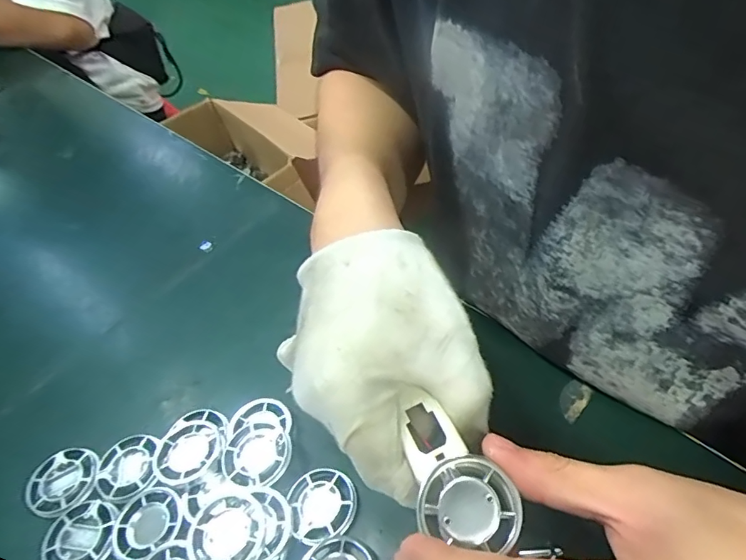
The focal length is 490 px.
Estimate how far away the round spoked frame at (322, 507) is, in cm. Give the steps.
Opposite edges: (316, 468), (316, 544)
Real size ≈ 4.2 cm
Apparent size = 544 − 468 = 76 px
Depth = focal length × real size ÷ apparent size = 490 × 4.2 ÷ 76 = 27.1 cm
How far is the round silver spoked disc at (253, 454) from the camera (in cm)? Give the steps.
Opposite edges: (223, 454), (291, 454)
Real size ≈ 3.9 cm
Apparent size = 291 − 223 = 68 px
Depth = focal length × real size ÷ apparent size = 490 × 3.9 ÷ 68 = 28.1 cm
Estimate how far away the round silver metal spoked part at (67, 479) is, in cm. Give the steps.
Opposite edges: (26, 506), (99, 457)
Real size ≈ 5.3 cm
Apparent size = √((99 − 26)² + (506 − 457)²) = 88 px
Depth = focal length × real size ÷ apparent size = 490 × 5.3 ÷ 88 = 29.5 cm
